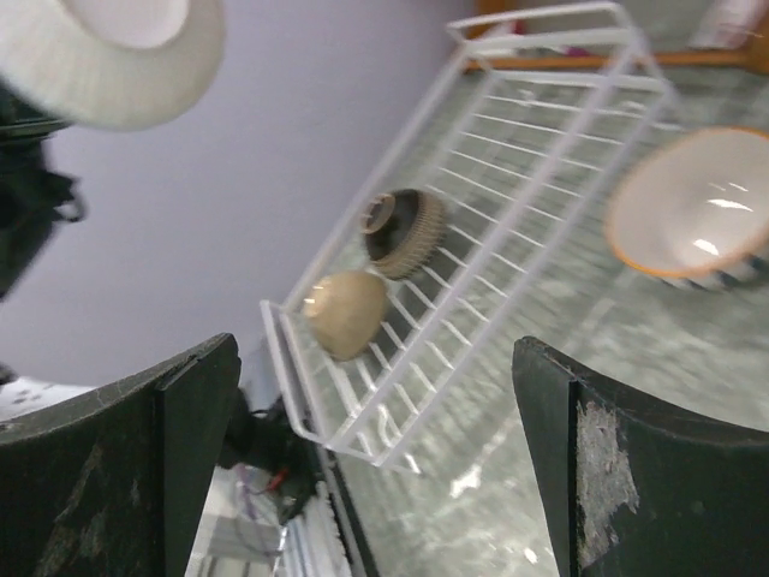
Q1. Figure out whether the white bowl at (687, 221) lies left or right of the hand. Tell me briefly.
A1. The lateral correction needed for the white bowl at (687, 221) is to the right.

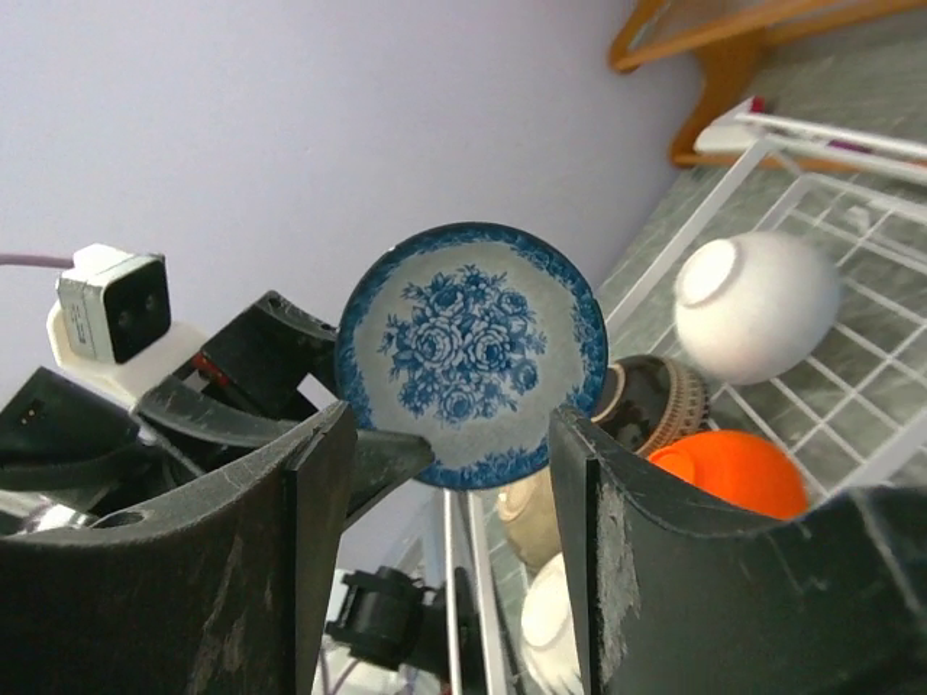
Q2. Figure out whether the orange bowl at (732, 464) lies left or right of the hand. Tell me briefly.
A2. The lateral correction needed for the orange bowl at (732, 464) is to the right.

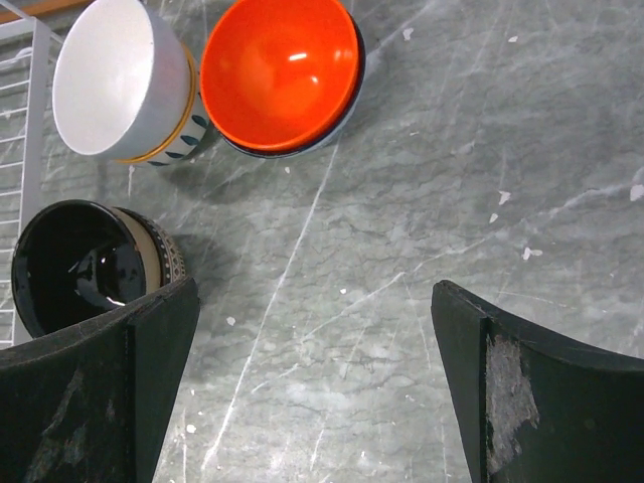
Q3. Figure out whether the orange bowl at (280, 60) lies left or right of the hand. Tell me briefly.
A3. The lateral correction needed for the orange bowl at (280, 60) is to the left.

